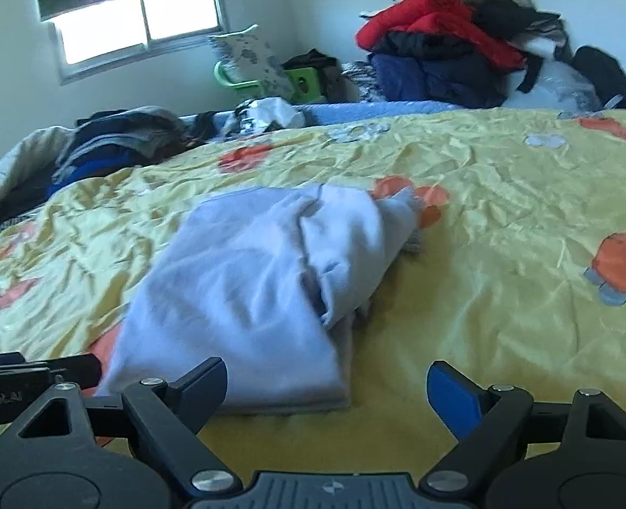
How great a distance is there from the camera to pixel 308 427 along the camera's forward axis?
6.79 inches

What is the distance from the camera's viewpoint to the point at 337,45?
2426 millimetres

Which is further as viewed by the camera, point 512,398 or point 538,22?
point 538,22

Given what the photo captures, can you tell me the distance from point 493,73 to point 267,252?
1489mm

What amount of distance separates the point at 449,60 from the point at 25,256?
1.434 meters

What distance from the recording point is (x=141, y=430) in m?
0.071

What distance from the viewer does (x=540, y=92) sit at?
1.310m

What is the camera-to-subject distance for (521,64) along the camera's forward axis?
4.422ft

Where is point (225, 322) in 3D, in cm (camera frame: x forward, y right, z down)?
(22.4, -5.1, 3.9)

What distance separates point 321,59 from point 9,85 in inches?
75.53

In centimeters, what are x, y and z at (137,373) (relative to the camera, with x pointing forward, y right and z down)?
(20.3, -10.0, 6.6)

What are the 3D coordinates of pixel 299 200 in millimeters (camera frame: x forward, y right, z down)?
(332, -12, -45)

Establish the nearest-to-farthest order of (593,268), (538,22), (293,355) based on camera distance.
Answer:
(293,355) < (593,268) < (538,22)

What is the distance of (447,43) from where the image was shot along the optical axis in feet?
4.194

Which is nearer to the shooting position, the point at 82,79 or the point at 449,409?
the point at 449,409

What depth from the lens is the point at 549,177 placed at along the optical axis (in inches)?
14.02

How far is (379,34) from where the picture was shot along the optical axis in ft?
5.034

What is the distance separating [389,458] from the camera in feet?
0.489

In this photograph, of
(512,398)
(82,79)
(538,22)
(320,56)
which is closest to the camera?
(512,398)

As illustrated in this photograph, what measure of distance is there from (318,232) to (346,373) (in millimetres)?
108

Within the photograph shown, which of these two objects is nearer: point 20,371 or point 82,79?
point 20,371

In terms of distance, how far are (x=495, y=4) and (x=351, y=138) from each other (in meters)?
1.318

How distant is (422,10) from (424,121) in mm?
1003
